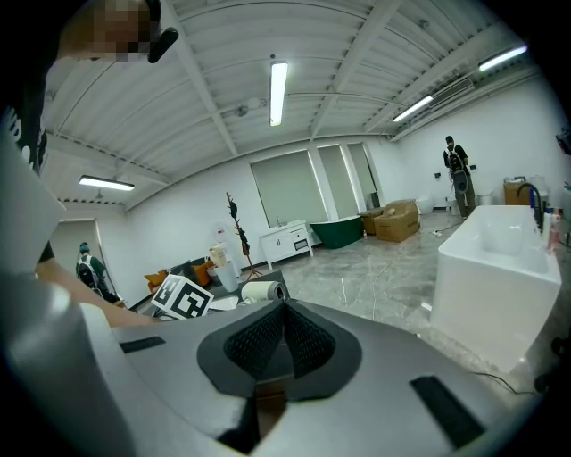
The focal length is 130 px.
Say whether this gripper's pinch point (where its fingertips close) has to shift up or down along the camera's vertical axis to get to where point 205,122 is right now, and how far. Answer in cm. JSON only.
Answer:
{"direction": "up", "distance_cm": 182.4}

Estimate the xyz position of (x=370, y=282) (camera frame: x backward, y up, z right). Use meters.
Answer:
(-1.370, -0.607, 0.988)

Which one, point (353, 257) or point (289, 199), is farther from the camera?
point (289, 199)

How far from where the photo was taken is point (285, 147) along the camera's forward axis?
314.5 centimetres

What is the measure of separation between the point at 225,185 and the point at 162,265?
109.17 inches

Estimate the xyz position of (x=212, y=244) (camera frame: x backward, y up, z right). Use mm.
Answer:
(-2986, -322, -1765)

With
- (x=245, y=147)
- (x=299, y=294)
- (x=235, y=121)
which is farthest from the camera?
(x=245, y=147)

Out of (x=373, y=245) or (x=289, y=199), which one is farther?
(x=289, y=199)

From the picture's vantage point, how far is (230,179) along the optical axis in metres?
2.969

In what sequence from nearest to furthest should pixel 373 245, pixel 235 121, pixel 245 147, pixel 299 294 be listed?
pixel 299 294 → pixel 235 121 → pixel 373 245 → pixel 245 147

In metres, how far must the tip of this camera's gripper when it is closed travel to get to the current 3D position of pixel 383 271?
1.898

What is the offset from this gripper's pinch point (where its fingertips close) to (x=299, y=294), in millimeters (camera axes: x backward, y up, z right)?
(-1520, -773, 174)

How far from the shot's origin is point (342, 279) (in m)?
1.653

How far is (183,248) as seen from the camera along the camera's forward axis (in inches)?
113.39

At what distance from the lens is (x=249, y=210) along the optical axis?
10.137 feet

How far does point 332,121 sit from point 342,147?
882mm

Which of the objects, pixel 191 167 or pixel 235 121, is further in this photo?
pixel 191 167

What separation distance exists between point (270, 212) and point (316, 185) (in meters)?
1.400

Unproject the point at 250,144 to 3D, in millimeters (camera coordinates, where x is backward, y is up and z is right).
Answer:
(-2766, 2021, -841)

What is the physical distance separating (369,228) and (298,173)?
2.219 metres

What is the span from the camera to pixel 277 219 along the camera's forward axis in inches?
126.67

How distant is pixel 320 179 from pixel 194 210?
10.658ft

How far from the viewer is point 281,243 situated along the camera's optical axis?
280.6 centimetres

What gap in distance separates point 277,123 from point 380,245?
9.398 ft

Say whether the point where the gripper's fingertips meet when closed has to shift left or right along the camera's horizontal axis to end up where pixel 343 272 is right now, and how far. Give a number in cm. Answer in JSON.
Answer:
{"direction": "right", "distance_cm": 82.8}

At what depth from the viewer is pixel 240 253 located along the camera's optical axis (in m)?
3.098

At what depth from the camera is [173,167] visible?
7.687 ft
